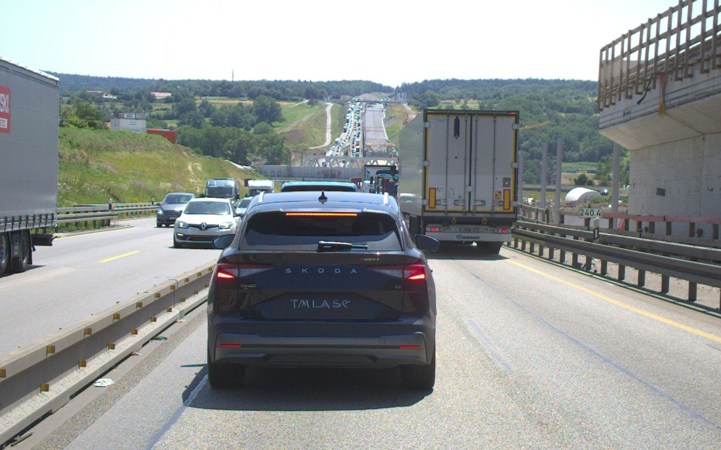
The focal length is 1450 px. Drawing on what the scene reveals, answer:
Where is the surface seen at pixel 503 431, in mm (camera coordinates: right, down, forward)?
(960, 1384, 9753)

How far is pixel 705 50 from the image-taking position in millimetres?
35151

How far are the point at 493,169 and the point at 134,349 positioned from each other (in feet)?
86.0

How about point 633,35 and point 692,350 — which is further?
point 633,35

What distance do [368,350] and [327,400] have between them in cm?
88

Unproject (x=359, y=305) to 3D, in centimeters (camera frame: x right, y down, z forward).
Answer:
(-1, 58, 1054)

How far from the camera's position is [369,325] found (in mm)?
10488

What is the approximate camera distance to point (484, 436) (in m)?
9.53

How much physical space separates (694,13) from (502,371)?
81.2 feet

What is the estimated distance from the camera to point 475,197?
39074 mm

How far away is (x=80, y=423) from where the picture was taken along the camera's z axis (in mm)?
9961

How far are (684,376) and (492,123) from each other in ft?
86.7

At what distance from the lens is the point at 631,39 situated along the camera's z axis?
44873 millimetres

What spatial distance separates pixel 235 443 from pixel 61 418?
68.9 inches

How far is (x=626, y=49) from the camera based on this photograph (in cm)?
4532

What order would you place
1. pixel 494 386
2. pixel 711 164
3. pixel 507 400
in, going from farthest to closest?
pixel 711 164, pixel 494 386, pixel 507 400

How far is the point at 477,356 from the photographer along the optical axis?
14.5m

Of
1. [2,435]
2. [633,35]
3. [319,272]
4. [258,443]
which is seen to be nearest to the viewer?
[2,435]

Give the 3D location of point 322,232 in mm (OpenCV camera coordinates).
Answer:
(-281, 56, 10652)

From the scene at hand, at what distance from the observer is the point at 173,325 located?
16.4m

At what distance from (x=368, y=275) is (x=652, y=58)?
105ft

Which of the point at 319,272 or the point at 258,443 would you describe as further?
the point at 319,272
